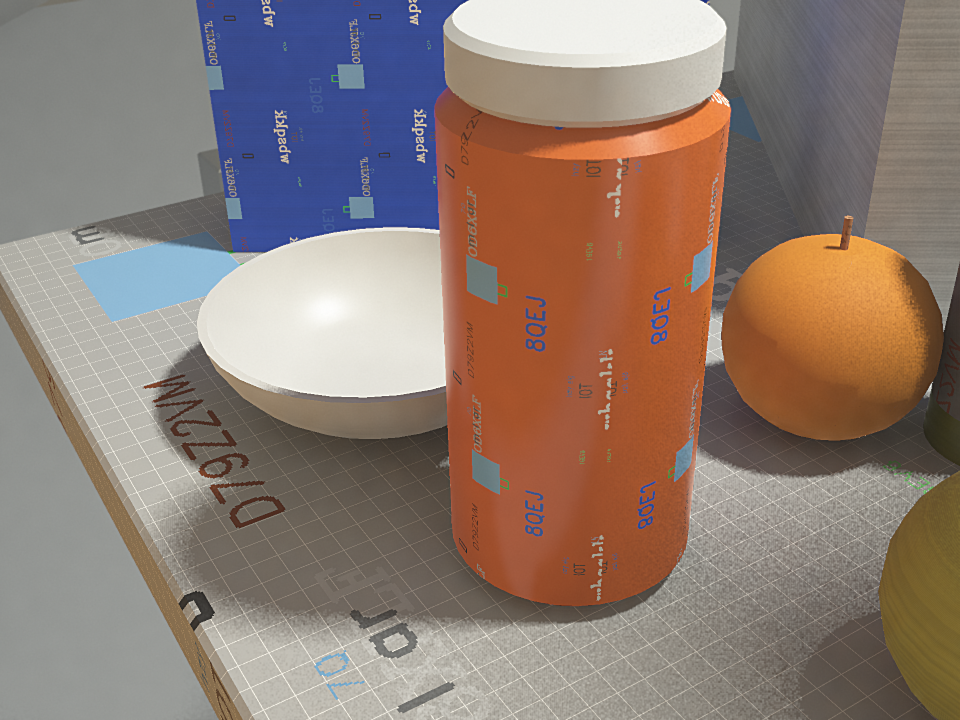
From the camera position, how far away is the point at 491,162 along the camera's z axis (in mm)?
237

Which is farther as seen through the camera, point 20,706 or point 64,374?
point 20,706

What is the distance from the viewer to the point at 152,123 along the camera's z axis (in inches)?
129.26

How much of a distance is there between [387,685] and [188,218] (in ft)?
0.973

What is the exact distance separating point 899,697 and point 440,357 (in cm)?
19.0

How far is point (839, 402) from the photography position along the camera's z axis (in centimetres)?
33.1

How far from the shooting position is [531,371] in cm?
25.8

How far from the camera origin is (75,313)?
442 mm

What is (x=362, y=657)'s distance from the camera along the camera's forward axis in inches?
11.33

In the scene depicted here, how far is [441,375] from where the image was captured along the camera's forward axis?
39.2cm

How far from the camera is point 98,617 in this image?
159.3cm

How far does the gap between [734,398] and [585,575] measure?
120 mm

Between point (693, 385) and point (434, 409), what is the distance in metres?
0.088

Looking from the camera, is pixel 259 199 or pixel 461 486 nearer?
pixel 461 486

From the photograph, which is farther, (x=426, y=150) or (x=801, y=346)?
(x=426, y=150)

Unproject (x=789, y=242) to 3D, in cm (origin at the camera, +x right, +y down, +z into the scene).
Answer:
(9.6, -3.7, 35.5)

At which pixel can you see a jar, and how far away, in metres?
(577,284), 0.244 metres

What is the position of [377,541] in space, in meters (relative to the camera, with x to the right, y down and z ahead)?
(-0.029, 0.052, 0.325)
